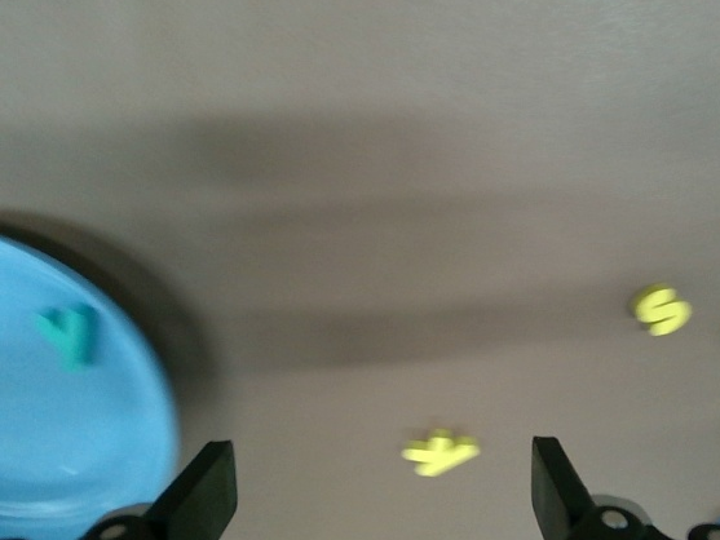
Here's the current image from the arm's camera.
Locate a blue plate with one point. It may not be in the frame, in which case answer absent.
(x=104, y=447)

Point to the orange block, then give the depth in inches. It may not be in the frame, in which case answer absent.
absent

